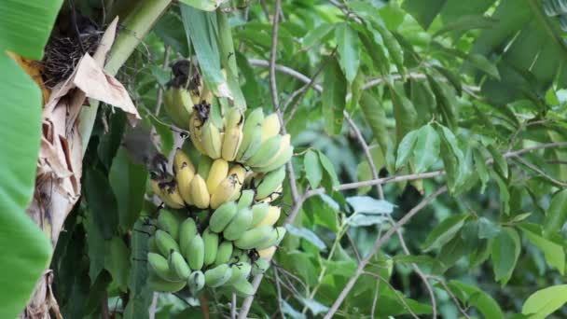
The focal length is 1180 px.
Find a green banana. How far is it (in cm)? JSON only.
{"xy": [254, 237], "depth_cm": 266.7}
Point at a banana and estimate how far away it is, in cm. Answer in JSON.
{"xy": [251, 134], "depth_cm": 268.3}
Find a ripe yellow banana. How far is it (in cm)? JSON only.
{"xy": [216, 174], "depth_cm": 267.7}
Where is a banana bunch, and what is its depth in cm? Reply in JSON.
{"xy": [214, 247], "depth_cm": 263.3}
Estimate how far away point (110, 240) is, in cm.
295.1
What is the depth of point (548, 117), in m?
3.513
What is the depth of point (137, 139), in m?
3.204
